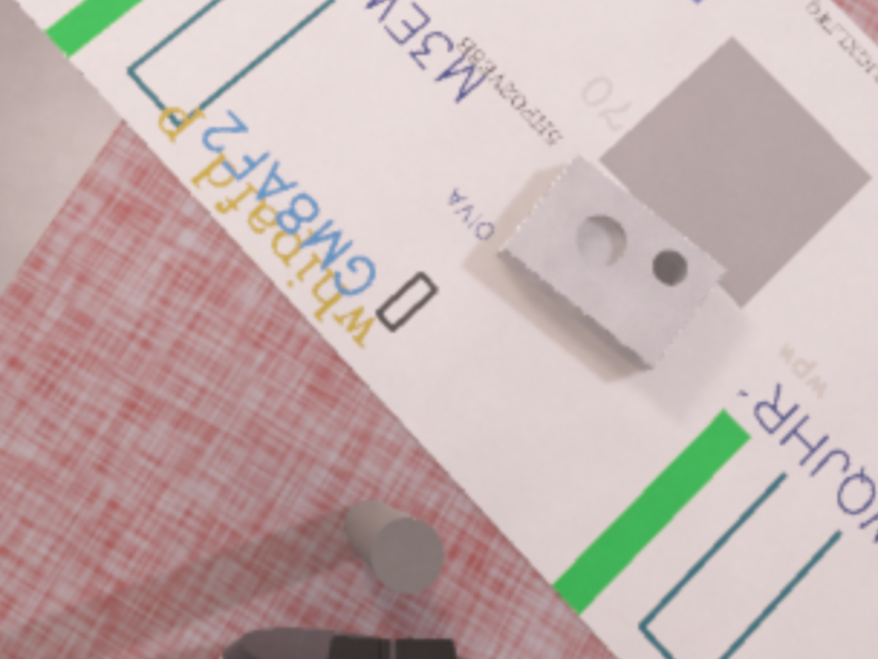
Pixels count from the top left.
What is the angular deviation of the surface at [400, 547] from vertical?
90°
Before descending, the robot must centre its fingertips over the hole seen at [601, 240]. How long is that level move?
5.4 in
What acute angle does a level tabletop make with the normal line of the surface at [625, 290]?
90°
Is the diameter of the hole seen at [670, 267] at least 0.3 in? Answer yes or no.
yes
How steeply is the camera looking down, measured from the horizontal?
78°
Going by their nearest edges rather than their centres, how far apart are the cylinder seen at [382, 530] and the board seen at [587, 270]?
3.5 in
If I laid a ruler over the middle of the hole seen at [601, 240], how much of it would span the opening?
0.7 in
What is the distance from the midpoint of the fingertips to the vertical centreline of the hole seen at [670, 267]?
5.8 in
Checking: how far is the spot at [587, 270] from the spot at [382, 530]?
5.3 in
